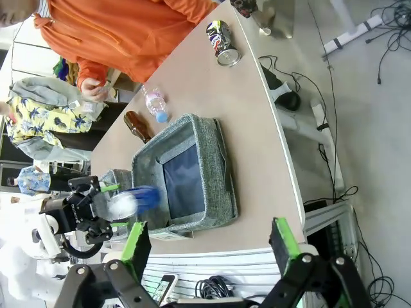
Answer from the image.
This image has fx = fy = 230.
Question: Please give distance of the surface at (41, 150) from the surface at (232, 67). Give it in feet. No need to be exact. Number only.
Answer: 5

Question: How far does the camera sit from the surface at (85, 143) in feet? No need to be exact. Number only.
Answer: 4

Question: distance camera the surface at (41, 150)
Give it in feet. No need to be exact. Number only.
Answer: 4

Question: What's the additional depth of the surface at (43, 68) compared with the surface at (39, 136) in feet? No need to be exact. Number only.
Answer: 9

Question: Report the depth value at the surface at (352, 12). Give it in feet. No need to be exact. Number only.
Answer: 3

